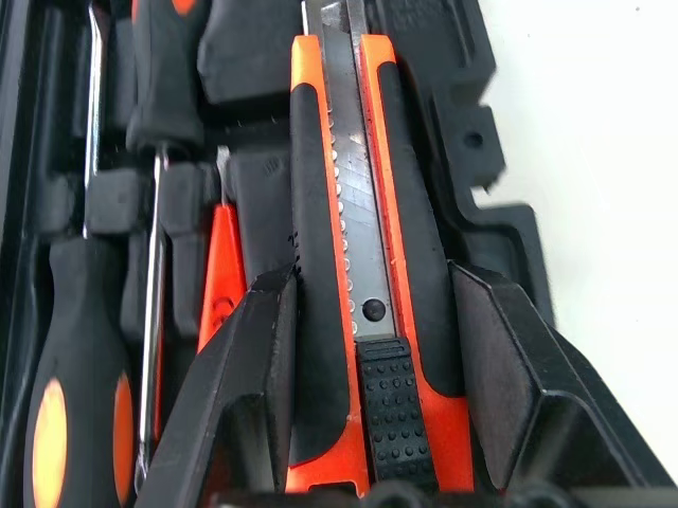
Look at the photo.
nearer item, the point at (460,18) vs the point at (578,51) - the point at (460,18)
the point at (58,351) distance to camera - 4.3 inches
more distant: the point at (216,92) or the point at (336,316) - the point at (216,92)
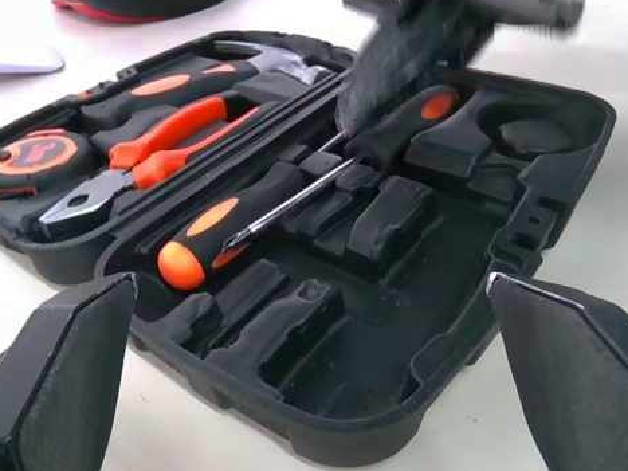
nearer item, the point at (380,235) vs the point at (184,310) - the point at (184,310)
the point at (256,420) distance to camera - 6.4 inches
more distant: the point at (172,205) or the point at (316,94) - the point at (316,94)
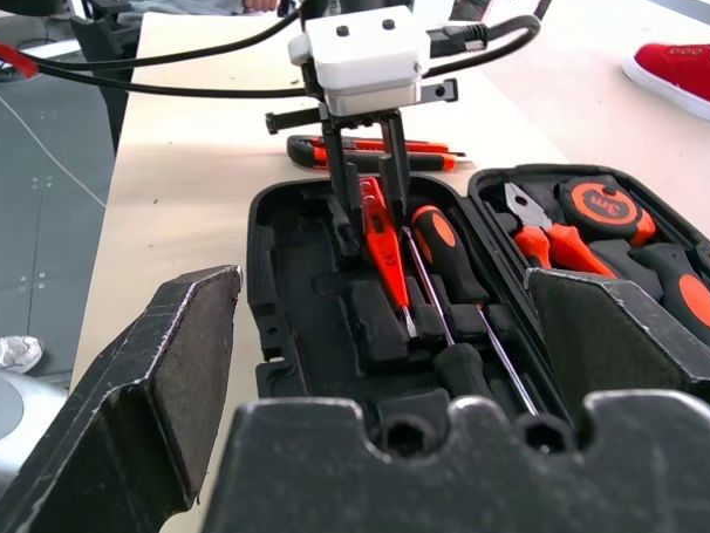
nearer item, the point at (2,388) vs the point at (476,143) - the point at (2,388)
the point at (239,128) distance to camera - 15.6 inches
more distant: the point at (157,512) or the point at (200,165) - the point at (200,165)
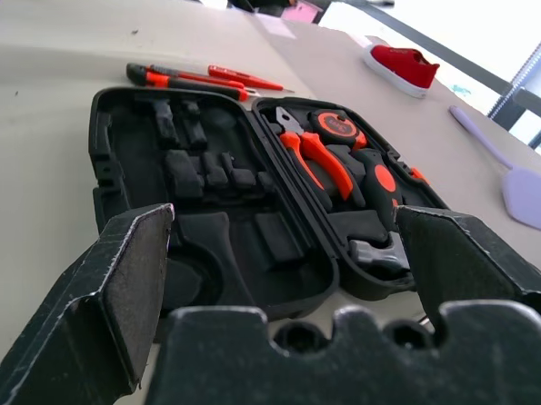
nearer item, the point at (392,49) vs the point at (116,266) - the point at (116,266)
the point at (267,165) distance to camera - 12.0 inches
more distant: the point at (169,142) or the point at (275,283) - the point at (169,142)
